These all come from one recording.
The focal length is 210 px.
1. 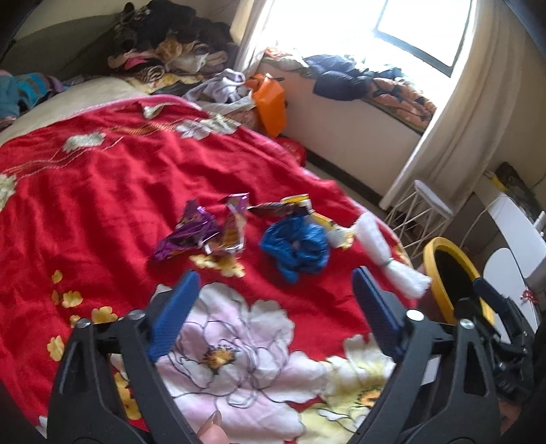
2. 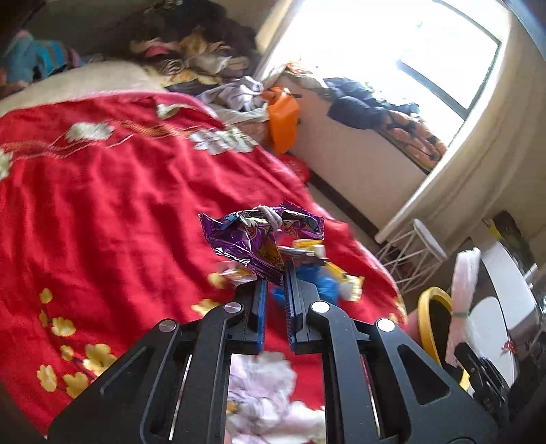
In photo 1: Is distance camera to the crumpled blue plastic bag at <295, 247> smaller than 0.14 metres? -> no
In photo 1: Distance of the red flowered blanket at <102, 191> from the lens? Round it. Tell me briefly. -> Maybe 0.19 metres.
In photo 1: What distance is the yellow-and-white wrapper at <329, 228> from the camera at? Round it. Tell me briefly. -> 0.24 metres.
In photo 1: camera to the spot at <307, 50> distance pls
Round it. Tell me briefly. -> Roughly 1.49 metres.
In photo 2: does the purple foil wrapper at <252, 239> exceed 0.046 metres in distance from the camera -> yes
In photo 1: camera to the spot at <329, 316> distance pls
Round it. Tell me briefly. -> About 0.19 metres from the camera.
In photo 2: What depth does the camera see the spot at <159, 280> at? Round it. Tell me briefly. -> Around 0.15 metres.
